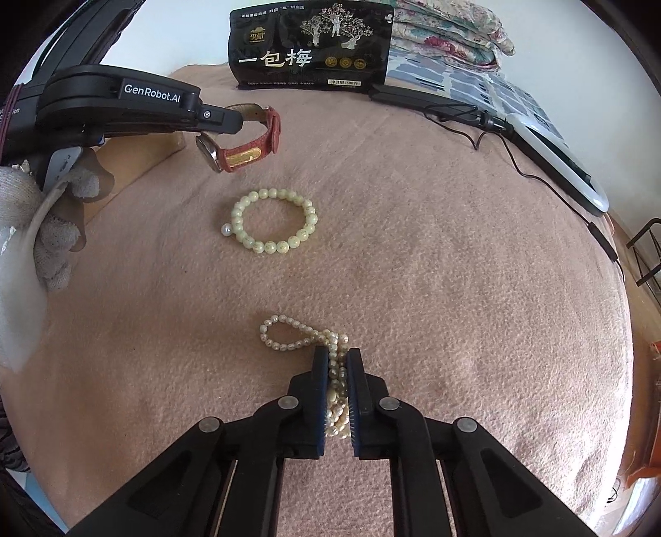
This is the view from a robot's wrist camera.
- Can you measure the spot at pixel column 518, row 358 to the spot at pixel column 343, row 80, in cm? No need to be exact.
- 38 cm
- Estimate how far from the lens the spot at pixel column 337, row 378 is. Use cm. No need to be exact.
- 12 cm
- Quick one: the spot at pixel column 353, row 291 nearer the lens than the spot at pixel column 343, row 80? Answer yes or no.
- yes
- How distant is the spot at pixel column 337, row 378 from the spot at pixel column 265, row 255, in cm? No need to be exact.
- 9 cm
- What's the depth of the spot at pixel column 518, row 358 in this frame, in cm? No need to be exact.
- 13 cm
